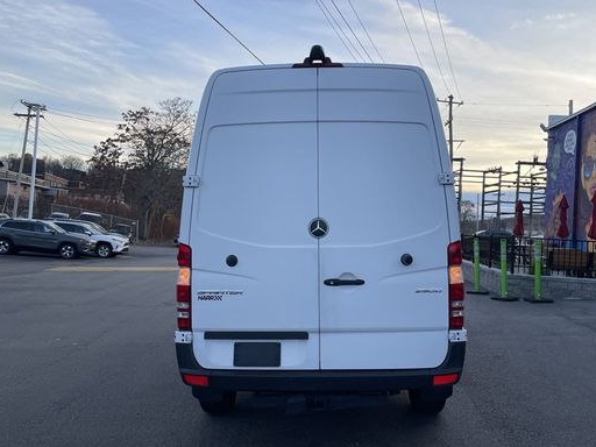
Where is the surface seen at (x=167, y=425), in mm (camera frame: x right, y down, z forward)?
(-1062, 1641, 5077)

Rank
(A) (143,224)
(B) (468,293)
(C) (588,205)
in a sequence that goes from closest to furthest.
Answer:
(B) (468,293)
(C) (588,205)
(A) (143,224)

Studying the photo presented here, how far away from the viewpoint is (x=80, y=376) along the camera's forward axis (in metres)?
6.72

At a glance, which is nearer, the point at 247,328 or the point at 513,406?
the point at 247,328

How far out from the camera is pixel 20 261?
80.5 ft

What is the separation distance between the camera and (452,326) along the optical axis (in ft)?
13.4

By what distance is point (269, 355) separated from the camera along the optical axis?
13.6 feet

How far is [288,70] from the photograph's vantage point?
4389 millimetres

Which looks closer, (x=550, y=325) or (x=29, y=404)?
(x=29, y=404)

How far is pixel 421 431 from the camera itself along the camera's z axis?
4851mm

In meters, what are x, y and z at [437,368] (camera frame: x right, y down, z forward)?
(0.93, 0.96, 4.08)

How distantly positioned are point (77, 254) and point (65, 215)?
22.0 m

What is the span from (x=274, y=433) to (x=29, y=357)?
4143 mm

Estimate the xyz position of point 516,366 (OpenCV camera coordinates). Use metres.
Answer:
(2.50, 1.64, 7.00)

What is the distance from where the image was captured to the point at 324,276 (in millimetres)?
4102

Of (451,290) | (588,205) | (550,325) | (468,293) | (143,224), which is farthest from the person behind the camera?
(143,224)

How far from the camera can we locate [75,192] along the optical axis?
199 feet

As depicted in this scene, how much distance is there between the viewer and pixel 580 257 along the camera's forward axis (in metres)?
13.8

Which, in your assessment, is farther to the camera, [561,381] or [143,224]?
[143,224]

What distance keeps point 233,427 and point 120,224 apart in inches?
1699

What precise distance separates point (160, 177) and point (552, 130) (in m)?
30.9

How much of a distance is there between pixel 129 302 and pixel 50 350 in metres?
4.84

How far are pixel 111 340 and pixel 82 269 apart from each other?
13896mm
